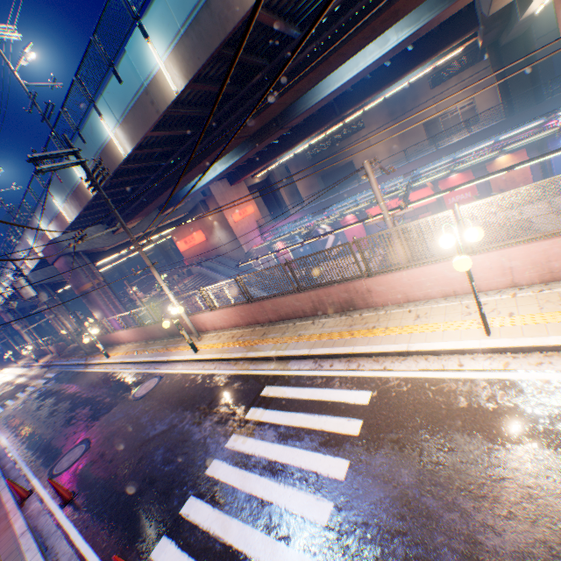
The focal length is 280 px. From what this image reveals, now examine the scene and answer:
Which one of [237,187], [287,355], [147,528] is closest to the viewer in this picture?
[147,528]

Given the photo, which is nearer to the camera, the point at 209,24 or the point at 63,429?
the point at 209,24

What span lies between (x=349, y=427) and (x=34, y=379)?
33.5 m

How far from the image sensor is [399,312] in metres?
7.75

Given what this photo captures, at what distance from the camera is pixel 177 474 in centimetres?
658

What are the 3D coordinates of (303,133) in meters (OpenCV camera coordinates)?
(2.40, -15.17, 28.98)

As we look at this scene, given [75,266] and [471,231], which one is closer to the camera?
[471,231]

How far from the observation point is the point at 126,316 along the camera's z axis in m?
24.8

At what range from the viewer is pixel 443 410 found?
4.89 meters

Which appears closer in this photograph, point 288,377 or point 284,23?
point 288,377

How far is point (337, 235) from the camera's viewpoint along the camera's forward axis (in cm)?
3356

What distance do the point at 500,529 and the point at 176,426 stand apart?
305 inches

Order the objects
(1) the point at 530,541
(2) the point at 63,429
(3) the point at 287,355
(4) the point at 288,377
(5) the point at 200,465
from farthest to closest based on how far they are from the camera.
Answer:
(2) the point at 63,429
(3) the point at 287,355
(4) the point at 288,377
(5) the point at 200,465
(1) the point at 530,541

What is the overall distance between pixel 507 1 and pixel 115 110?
18708 millimetres

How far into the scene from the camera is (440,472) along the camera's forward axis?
161 inches

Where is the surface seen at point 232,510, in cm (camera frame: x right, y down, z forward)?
(-87, 419, 511)

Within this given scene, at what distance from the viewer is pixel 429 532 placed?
11.7 ft

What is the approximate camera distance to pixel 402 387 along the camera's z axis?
5.73 metres

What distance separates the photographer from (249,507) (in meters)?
5.00

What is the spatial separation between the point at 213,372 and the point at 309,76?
12500 mm

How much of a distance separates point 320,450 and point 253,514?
1550 mm

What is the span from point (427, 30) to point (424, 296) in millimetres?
14825

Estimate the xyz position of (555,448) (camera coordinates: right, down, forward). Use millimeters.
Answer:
(3636, 2221, 3711)
